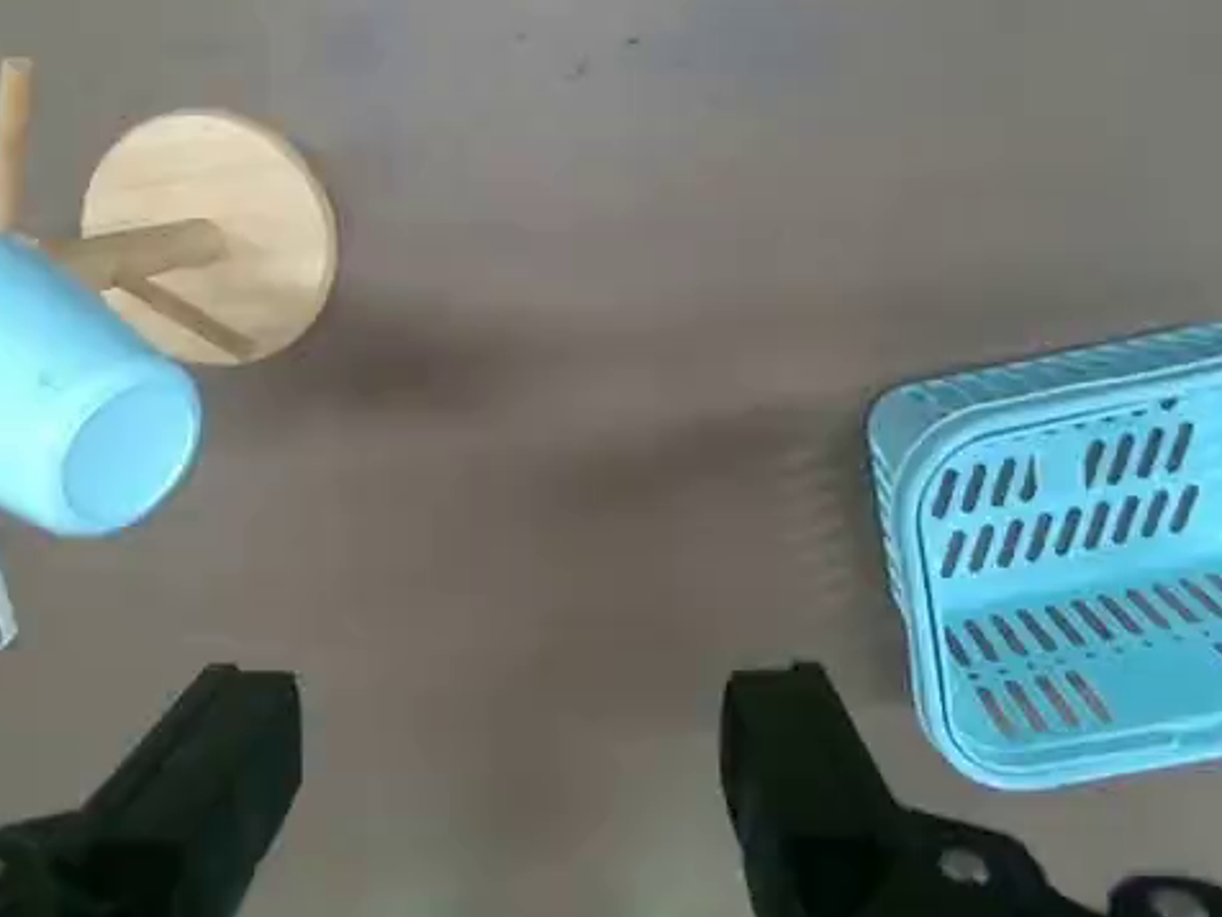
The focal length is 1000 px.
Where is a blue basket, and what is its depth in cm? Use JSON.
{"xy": [1141, 530], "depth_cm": 62.3}
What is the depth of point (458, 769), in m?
0.672
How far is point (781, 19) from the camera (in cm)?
55.7
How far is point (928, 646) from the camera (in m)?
0.480
